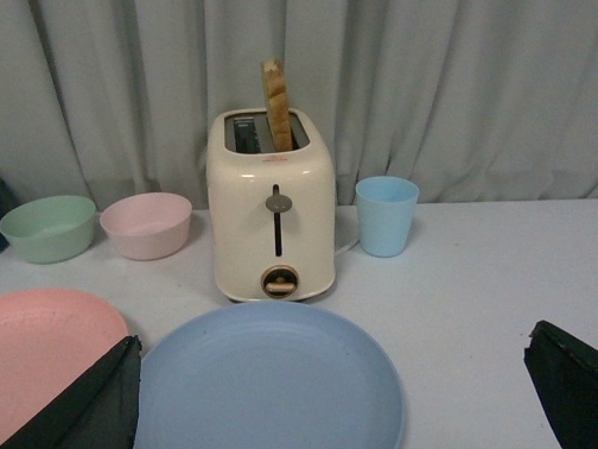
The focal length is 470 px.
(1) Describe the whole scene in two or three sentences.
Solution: A cream toaster with a slice of bread sticking out of it stands on a white table in front of a grey curtain. Around it are a green bowl, a pink bowl, a light-blue cup, a pink plate and a blue plate. Dark gripper fingers show at the left and right edges.
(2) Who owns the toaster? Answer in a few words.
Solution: Can't tell from the photo.
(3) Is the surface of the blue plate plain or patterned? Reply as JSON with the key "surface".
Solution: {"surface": "plain"}
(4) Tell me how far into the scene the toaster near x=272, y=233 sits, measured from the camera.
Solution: The distance from the camera to the toaster near x=272, y=233 is 45.9cm.
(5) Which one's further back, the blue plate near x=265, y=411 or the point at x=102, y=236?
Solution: In terms of distance to the camera, between the blue plate near x=265, y=411 and the point at x=102, y=236 the larger belongs to the point at x=102, y=236.
